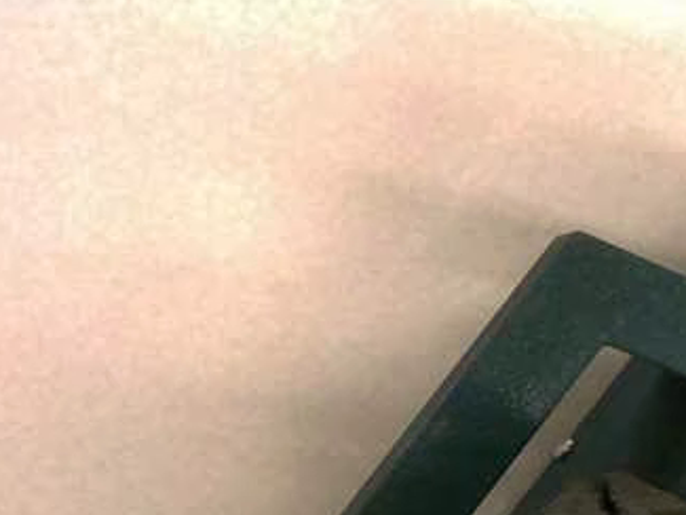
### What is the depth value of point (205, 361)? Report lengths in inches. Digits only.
9.4

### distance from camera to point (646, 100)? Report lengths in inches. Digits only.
9.0

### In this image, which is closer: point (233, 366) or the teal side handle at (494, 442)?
teal side handle at (494, 442)

